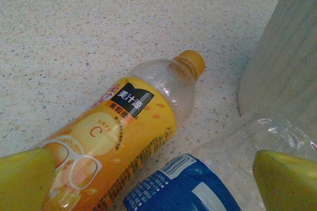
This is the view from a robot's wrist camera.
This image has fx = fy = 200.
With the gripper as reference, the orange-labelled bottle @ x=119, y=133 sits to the left.
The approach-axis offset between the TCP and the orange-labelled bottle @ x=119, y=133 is 27 mm.
